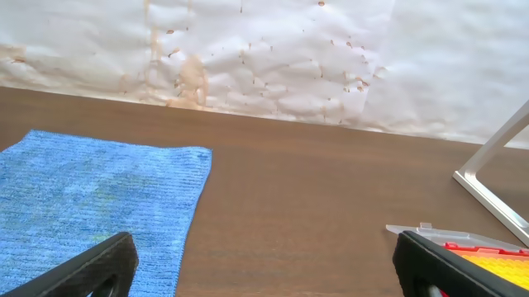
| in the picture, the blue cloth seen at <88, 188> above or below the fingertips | Above |
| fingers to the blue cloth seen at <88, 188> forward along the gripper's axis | 7.7 inches |
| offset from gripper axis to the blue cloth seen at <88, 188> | Left by 9.0 inches, down by 4.8 inches |
